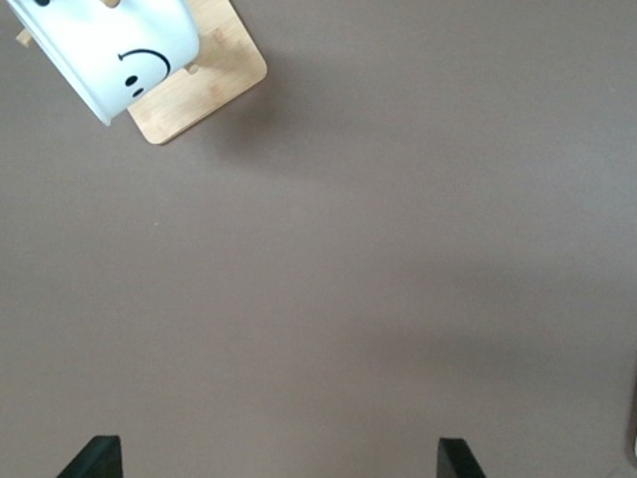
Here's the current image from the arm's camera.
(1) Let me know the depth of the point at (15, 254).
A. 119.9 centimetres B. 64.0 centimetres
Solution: B
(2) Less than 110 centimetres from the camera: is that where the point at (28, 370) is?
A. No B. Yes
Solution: B
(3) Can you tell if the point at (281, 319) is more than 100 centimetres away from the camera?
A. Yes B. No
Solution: B
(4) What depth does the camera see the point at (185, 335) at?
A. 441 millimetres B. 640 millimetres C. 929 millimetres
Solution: B
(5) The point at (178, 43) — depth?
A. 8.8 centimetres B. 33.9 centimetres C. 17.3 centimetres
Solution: B
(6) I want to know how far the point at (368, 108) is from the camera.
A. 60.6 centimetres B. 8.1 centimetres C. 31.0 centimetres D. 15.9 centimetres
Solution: A
